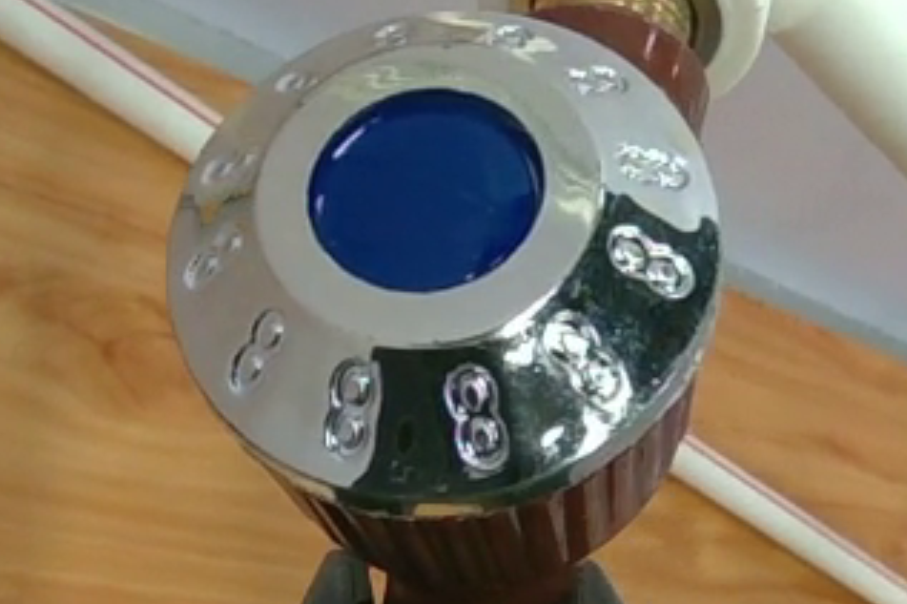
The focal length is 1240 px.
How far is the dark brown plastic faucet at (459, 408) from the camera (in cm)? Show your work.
Physical size ≈ 3.5 cm
Edge pixels: (222, 415), (688, 403)
Size in pixels = √((688 - 222)² + (415 - 403)²) = 466 px
Depth = focal length × physical size / size in pixels = 1240 × 3.5 / 466 = 9.3 cm
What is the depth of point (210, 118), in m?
0.567
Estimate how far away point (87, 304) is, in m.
0.516
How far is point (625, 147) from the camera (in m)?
0.097
